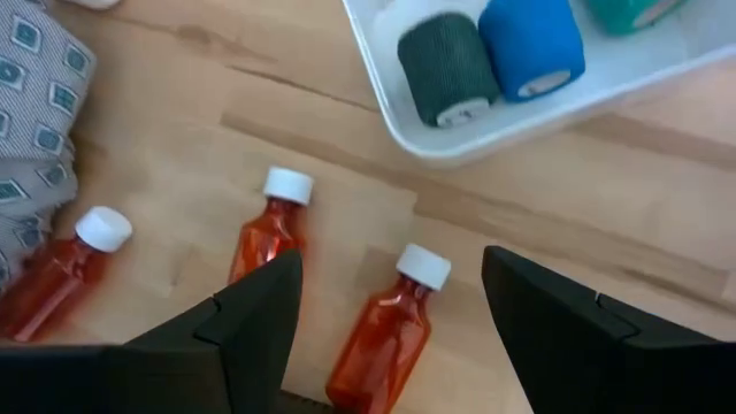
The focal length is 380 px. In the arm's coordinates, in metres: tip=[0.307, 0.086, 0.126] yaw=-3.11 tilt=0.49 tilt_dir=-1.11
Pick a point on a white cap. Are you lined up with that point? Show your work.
White cap: at (422, 266)
Spot straight below the gripper: (427, 253)
Gap right in the picture ~ -0.003 m
Gap up in the picture ~ -0.008 m
Picture right, in the arm's axes = (cos(yaw), sin(yaw)) = (cos(-3.11), sin(-3.11)) = (-1.000, -0.032)
Picture up, in the arm's axes = (-sin(yaw), cos(yaw)) = (0.032, -1.000)
Move = gap right * picture right + gap up * picture up = -0.003 * (-1.000, -0.032) + (-0.008) * (0.032, -1.000) = (0.003, 0.008) m
Goal = tip + move = (0.307, 0.086) + (0.003, 0.008) = (0.310, 0.094) m
Distance to move = sqrt(0.003**2 + 0.008**2) = 0.009 m
Lined up (within 0.02 m)? 0.009 < 0.02, so yes
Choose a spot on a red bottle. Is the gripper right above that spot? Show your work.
Red bottle: at (389, 337)
Spot straight below the gripper: (427, 253)
Gap right in the picture ~ -0.024 m
Gap up in the picture ~ -0.050 m
Picture right, in the arm's axes = (cos(yaw), sin(yaw)) = (cos(-3.11), sin(-3.11)) = (-1.000, -0.032)
Picture up, in the arm's axes = (-sin(yaw), cos(yaw)) = (0.032, -1.000)
Move = gap right * picture right + gap up * picture up = -0.024 * (-1.000, -0.032) + (-0.050) * (0.032, -1.000) = (0.022, 0.051) m
Goal = tip + move = (0.307, 0.086) + (0.022, 0.051) = (0.329, 0.137) m
Distance to move = sqrt(0.022**2 + 0.051**2) = 0.056 m
Lined up (within 0.02 m)? 0.056 >= 0.02, so no
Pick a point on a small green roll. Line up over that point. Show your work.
Small green roll: at (443, 56)
Spot straight below the gripper: (427, 253)
Gap right in the picture ~ 0.011 m
Gap up in the picture ~ 0.109 m
Picture right, in the arm's axes = (cos(yaw), sin(yaw)) = (cos(-3.11), sin(-3.11)) = (-1.000, -0.032)
Picture up, in the arm's axes = (-sin(yaw), cos(yaw)) = (0.032, -1.000)
Move = gap right * picture right + gap up * picture up = 0.011 * (-1.000, -0.032) + 0.109 * (0.032, -1.000) = (-0.008, -0.109) m
Goal = tip + move = (0.307, 0.086) + (-0.008, -0.109) = (0.299, -0.023) m
Distance to move = sqrt((-0.008)**2 + (-0.109)**2) = 0.109 m
Lined up to begin with (within 0.02 m)? 0.109 >= 0.02, so no
